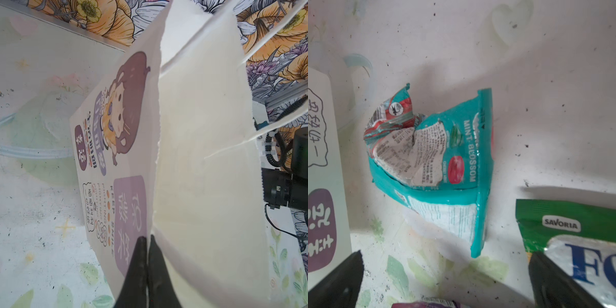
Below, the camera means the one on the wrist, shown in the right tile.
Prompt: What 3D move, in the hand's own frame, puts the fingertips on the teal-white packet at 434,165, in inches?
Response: 0.3 in left, 1.2 in up, 1.8 in forward

